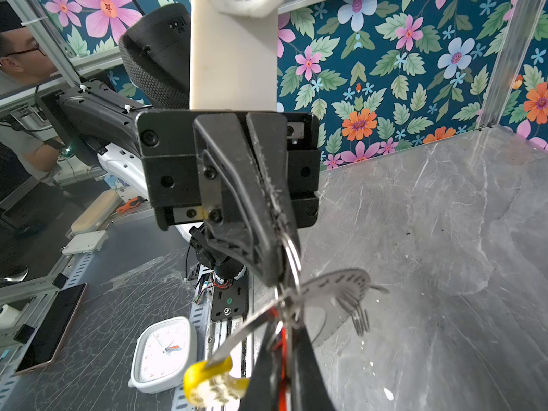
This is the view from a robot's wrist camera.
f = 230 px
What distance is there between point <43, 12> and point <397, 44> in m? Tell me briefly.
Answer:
Around 0.755 metres, point to point.
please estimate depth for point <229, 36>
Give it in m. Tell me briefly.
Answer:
0.109 metres, roughly.
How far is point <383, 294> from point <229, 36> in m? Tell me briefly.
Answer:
Just about 0.416 metres.
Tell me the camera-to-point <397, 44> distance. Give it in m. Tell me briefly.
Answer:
0.541 metres.
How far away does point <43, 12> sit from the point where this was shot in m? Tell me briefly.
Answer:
0.460 metres from the camera.
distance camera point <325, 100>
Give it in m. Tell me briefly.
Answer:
Its depth is about 0.616 metres.
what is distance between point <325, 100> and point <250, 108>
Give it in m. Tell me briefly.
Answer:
Straight line: 0.549 metres.
